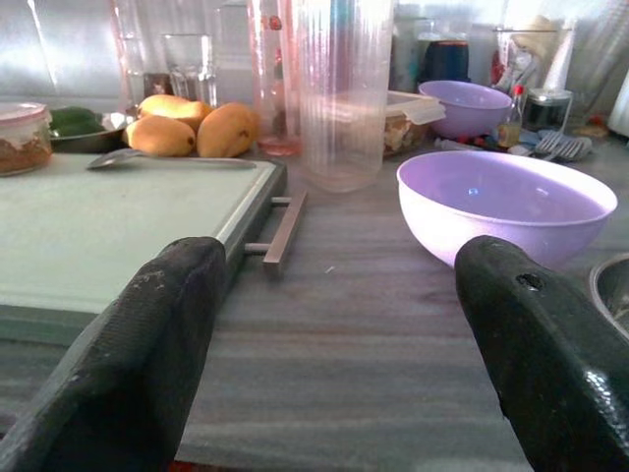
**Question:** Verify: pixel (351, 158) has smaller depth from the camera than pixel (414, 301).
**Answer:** no

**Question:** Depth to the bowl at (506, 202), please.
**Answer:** 314 mm

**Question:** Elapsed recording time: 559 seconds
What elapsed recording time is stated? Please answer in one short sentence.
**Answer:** The stated elapsed recording time is 559 seconds.

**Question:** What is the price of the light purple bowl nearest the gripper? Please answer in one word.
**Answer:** Unknown

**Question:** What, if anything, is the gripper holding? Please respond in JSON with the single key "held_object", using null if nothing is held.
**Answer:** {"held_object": null}

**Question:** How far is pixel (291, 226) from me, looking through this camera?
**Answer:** 319 mm

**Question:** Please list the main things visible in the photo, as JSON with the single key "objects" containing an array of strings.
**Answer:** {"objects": ["gripper fingers", "purple bowls", "yellow-orange fruits", "tray with a metal handle", "spoon", "forks", "clear cylindrical containers", "drinking glass", "lidded food containers", "countertop"]}

